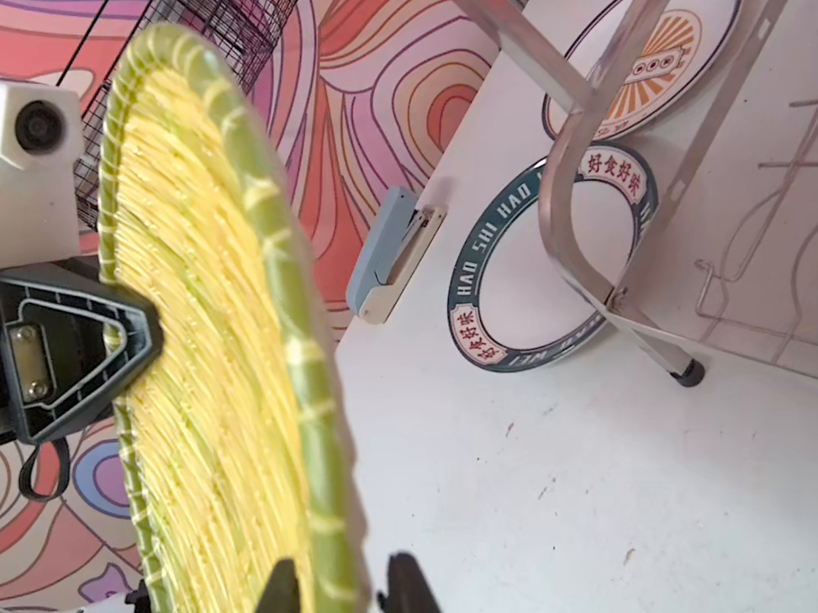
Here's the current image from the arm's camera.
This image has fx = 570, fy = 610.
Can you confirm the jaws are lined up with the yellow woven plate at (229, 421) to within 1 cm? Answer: no
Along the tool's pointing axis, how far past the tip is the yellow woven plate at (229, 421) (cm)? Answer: 5.9
